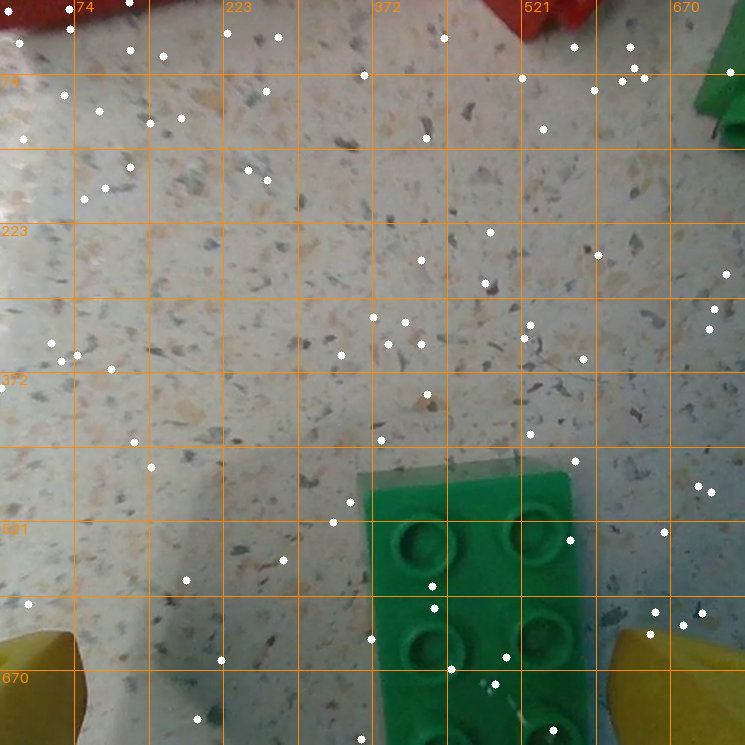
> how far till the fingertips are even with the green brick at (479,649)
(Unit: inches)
~0.3 inches
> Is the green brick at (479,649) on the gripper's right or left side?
right
